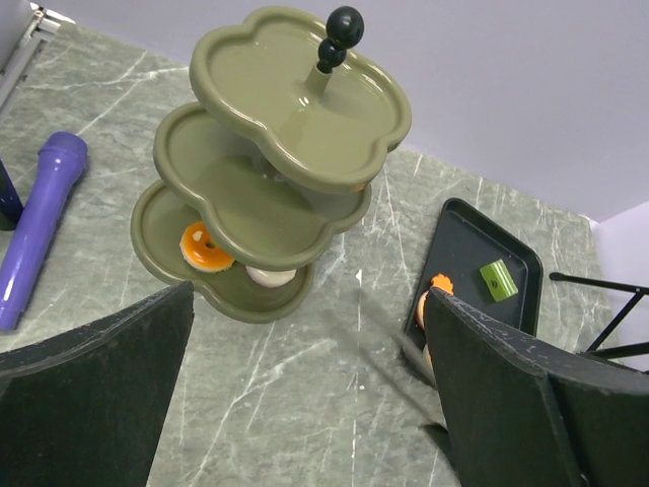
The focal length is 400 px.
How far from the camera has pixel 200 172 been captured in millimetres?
401

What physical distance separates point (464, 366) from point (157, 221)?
18.81 inches

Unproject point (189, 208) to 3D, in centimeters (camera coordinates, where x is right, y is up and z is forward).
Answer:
(-17.9, 5.0, 53.0)

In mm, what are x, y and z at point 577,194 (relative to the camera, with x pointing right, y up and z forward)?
(557, 114, 861)

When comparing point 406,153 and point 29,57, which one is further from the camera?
point 406,153

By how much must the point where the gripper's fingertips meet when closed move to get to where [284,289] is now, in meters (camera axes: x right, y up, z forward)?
(-0.047, -0.042, 0.393)

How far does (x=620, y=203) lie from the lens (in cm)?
87.8

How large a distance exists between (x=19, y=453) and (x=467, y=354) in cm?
9.6

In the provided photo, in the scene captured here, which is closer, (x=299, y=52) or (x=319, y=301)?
(x=299, y=52)

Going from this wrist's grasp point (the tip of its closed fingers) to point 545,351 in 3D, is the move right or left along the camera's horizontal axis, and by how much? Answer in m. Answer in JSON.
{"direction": "right", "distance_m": 0.054}

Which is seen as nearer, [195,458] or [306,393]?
[195,458]

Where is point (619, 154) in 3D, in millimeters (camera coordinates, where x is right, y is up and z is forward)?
(564, 174, 748)

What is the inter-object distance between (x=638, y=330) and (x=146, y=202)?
955 mm

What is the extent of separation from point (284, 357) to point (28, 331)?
0.28m

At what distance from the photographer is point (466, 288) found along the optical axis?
68.7 cm

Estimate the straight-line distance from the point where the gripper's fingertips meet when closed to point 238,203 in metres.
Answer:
0.28

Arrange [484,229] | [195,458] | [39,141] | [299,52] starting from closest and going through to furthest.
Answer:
[299,52] → [195,458] → [39,141] → [484,229]

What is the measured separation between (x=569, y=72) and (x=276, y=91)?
1.689 feet

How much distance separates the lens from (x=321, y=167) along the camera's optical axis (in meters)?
0.31

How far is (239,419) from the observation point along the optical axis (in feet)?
1.52

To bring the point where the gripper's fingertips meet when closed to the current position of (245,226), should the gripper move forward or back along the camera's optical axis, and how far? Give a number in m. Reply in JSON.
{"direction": "forward", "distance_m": 0.247}

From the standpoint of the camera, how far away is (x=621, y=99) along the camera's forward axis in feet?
2.10

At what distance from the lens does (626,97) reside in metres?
0.64

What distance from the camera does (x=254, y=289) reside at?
0.53 meters

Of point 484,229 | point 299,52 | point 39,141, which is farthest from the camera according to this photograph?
point 484,229

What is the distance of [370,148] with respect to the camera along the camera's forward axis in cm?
35.6

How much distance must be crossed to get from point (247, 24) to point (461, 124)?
489 mm
